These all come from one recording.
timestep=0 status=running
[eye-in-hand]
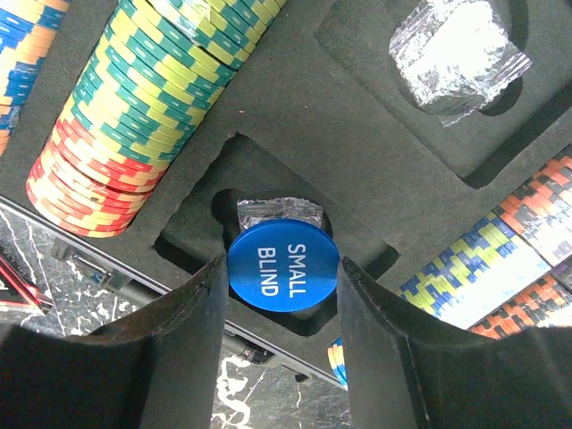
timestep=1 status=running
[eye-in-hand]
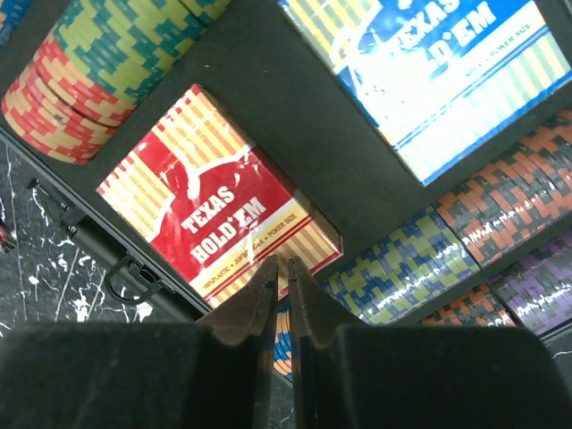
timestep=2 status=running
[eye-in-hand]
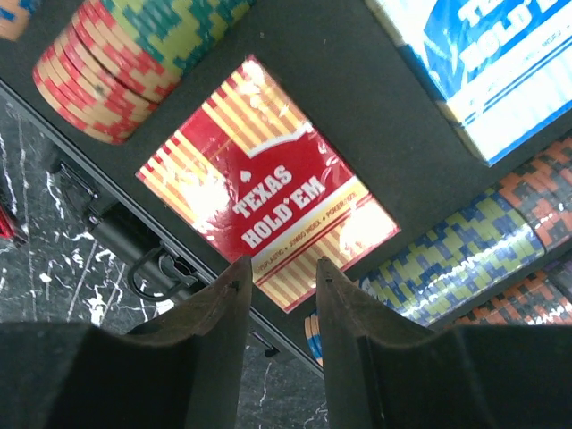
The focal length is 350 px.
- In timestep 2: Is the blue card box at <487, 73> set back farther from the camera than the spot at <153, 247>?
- no
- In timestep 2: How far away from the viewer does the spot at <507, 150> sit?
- Its depth is about 132 millimeters.
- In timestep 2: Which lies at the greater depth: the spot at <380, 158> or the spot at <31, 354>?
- Farther: the spot at <380, 158>
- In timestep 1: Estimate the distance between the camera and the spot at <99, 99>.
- Maybe 132 millimeters.
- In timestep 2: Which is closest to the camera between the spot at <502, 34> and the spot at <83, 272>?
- The nearer one is the spot at <502, 34>.
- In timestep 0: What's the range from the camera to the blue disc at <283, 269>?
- Around 147 millimeters.
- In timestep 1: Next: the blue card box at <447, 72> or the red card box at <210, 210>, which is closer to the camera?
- The blue card box, it seems.
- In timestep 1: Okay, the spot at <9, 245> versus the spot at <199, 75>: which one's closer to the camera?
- The spot at <199, 75>, it seems.
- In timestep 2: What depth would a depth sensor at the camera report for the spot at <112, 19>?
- Its depth is about 111 millimeters.
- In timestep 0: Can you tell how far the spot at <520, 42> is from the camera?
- That's 130 millimeters.
